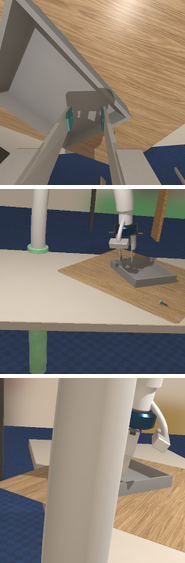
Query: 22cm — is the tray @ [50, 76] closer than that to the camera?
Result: yes
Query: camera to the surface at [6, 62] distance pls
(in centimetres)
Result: 10.8cm
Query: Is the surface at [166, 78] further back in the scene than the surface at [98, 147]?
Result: no
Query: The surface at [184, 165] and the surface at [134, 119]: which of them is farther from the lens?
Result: the surface at [184, 165]
